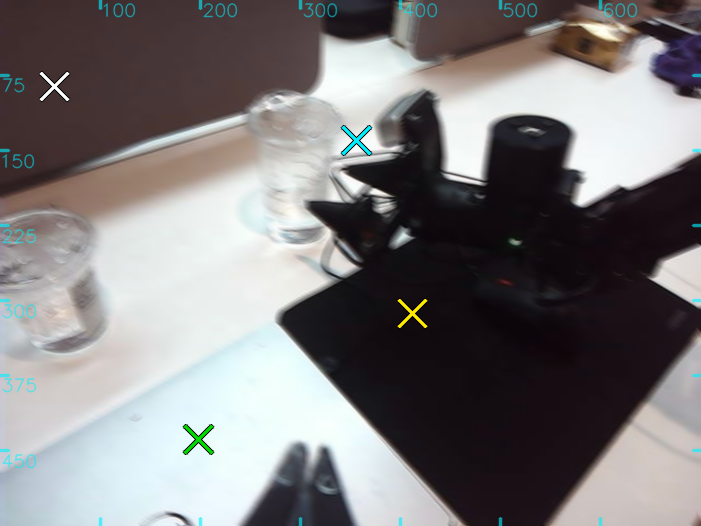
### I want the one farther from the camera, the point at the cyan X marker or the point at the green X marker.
point at the cyan X marker

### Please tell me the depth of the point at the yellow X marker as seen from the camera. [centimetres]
50.1

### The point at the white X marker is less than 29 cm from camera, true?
No

